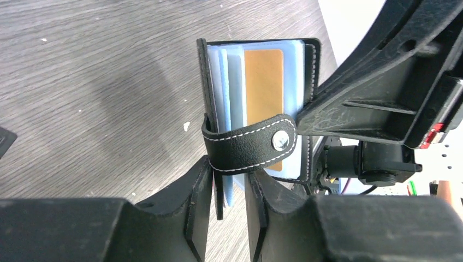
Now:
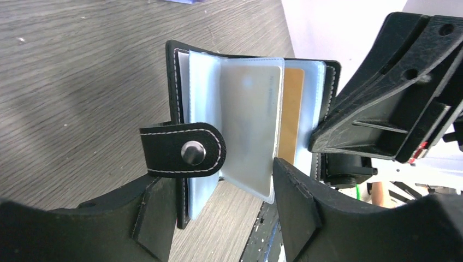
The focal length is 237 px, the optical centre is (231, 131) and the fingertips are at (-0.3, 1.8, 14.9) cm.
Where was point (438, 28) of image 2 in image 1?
out of view
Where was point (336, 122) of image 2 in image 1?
[321, 102]
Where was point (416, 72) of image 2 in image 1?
[414, 43]
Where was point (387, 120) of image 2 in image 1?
[394, 101]
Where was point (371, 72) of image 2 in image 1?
[368, 48]
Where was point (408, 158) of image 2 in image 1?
[418, 143]
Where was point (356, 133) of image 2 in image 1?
[352, 115]
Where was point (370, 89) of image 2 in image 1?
[363, 66]
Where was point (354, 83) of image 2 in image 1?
[349, 61]
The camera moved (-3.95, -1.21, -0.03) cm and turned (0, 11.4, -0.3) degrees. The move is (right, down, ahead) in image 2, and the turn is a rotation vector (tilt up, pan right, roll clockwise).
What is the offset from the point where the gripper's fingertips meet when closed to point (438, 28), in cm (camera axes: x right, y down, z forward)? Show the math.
In image 1: out of view, so can't triangulate
Depth by eye ≈ 15.1 cm
Right of the camera ≈ 13.4 cm
Down from the camera ≈ -6.7 cm
From the fingertips = (right, down, depth) − fingertips = (13.4, -6.7, 15.1) − (-0.3, 1.8, 14.9) = (13.7, -8.5, 0.2) cm
Between the fingers? no
